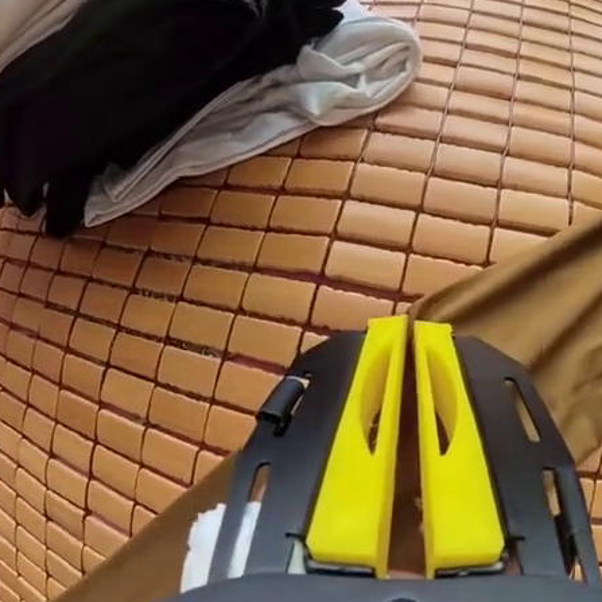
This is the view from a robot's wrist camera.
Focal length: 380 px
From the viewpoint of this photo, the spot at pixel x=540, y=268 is 17.7 cm away.
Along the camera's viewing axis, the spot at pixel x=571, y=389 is 16.0 cm out.
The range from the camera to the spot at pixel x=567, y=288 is 17.1 cm.
